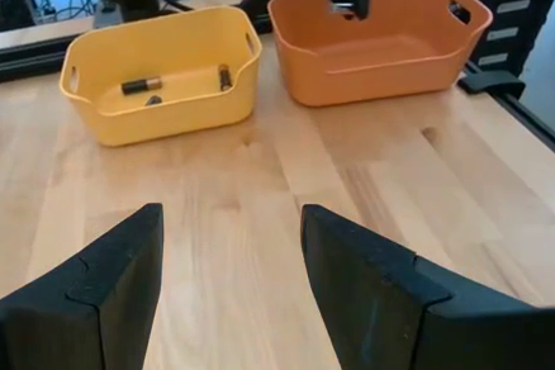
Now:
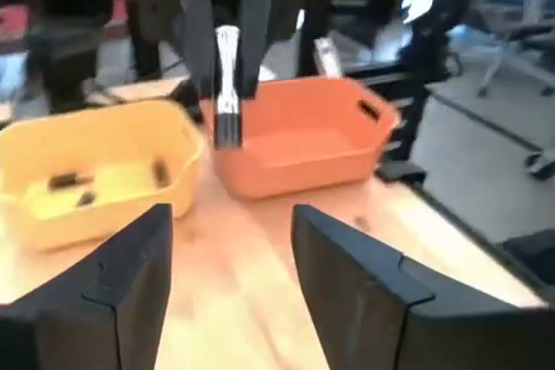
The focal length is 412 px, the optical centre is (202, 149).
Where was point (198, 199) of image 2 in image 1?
[258, 103]
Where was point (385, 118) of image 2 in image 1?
[476, 20]
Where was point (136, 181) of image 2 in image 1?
[200, 84]
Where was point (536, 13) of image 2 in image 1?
out of view
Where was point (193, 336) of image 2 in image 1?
[237, 226]
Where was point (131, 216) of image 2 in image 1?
[190, 117]
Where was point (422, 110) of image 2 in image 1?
[548, 11]
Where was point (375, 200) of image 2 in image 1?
[452, 112]
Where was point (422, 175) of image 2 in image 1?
[520, 86]
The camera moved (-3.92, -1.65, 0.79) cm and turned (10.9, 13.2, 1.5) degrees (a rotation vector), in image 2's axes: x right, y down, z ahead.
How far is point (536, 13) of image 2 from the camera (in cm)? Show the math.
Match in image 1: out of view, so can't triangulate
Depth ~ 228.4 cm
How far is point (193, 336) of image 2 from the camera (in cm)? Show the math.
Match in image 1: (237, 226)
Lens distortion: small
With the camera's turn undone = (237, 226) rotated by (-10.9, -13.2, -1.5) degrees = (144, 313)
Parallax in x = 144 - 193 = -49 px
Pixels from centre = 144 - 202 = -58 px
Depth = (focal length * move right - pixels from centre * move ahead) / parallax = (412 * (-3.92) - (-58) * 0.79) / (-49) = (-1615.04 - (-45.82)) / (-49) = -1569.22 / (-49) = 32.0 cm
